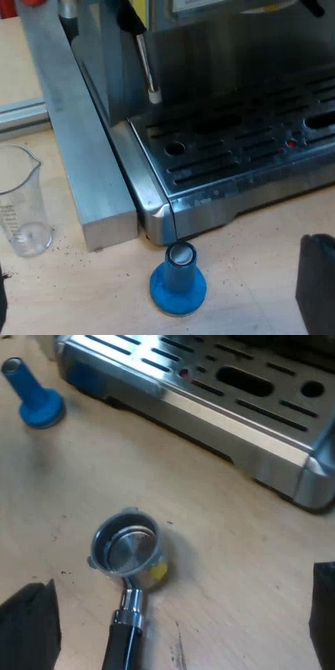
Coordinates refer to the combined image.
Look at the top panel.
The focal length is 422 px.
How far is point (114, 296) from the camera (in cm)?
37.9
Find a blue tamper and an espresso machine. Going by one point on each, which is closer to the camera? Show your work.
Blue tamper: pixel (177, 285), depth ≈ 34.4 cm
Espresso machine: pixel (244, 157), depth ≈ 40.4 cm
Compare the depths: 34.4 < 40.4
Closer: blue tamper
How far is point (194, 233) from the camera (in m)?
0.40
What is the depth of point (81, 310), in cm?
37.1
